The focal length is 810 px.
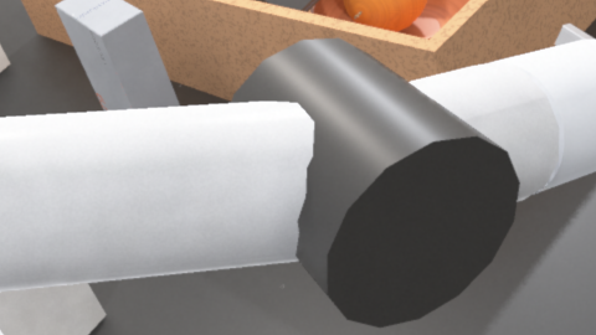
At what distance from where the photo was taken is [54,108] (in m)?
0.862

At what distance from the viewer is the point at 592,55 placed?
0.330 m

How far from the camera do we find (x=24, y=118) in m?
0.244

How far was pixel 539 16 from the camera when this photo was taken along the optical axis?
2.224 ft

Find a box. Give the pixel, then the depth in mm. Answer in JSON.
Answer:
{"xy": [117, 51], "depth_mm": 643}

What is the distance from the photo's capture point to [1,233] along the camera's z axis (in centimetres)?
22.2

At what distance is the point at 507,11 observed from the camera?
0.635 m

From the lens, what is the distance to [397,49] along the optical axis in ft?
1.952

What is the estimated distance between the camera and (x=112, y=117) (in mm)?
246
